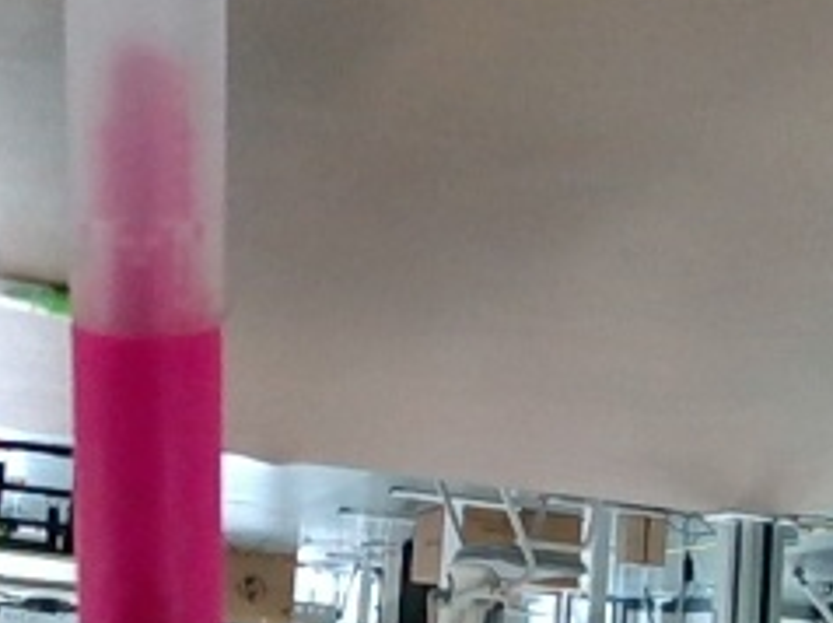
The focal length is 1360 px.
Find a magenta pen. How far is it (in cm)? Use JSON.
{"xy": [145, 8], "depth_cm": 12.0}
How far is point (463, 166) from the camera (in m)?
0.498
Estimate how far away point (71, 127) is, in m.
0.127
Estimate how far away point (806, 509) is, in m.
1.181
